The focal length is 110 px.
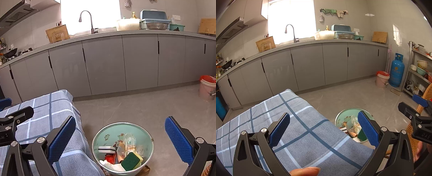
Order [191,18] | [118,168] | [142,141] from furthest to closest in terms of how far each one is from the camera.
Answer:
1. [191,18]
2. [142,141]
3. [118,168]

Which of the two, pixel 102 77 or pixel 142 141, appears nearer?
pixel 142 141

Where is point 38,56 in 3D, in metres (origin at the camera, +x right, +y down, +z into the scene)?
(-0.873, -0.376, 1.133)

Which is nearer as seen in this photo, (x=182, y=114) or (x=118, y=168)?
(x=118, y=168)

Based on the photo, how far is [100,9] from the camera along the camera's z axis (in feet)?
4.520

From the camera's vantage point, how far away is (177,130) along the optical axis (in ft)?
0.251

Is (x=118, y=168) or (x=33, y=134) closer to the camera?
(x=33, y=134)

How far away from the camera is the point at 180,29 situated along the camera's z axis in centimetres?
112.7

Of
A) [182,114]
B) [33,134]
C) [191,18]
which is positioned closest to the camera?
[33,134]

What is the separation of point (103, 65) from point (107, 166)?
3.379 ft

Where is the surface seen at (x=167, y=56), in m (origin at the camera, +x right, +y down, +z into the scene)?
(0.691, -0.373, 1.140)

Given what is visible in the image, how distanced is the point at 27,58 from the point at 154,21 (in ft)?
5.458

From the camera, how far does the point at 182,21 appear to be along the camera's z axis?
1377 millimetres

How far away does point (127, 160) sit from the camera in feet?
1.046

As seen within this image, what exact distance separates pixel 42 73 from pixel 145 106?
4.213 feet

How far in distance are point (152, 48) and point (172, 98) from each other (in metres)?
0.631

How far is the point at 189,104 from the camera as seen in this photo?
992 mm

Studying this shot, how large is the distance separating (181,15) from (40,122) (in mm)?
2304

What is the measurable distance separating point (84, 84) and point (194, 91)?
1453 mm

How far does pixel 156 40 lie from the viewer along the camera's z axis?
1.066 m

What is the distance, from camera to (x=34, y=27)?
1433mm

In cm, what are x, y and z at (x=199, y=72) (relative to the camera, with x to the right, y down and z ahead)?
(132.4, -23.1, 121.5)

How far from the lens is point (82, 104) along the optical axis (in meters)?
1.349
